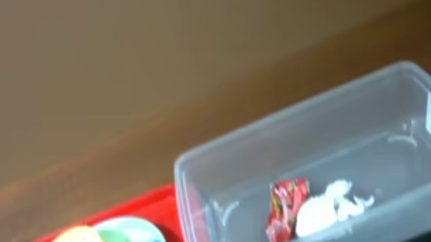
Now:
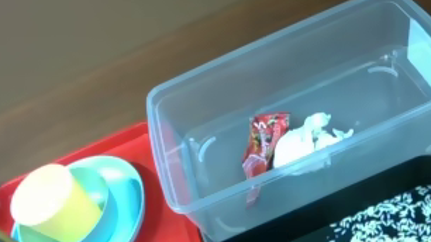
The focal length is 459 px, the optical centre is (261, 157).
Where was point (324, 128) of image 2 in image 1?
[346, 196]
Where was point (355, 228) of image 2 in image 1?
out of view
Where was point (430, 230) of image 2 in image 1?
out of view
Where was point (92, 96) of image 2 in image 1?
[120, 157]
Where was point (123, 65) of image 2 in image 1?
[151, 128]
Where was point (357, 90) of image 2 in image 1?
[377, 158]
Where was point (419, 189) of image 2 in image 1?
out of view
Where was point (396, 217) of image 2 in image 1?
out of view
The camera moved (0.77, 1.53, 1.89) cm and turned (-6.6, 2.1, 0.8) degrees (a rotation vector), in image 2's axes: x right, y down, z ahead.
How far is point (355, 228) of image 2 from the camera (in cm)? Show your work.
In image 1: out of view, so can't triangulate
Depth ≈ 46.6 cm
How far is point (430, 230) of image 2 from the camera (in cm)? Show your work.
In image 1: out of view, so can't triangulate
Depth ≈ 44.2 cm
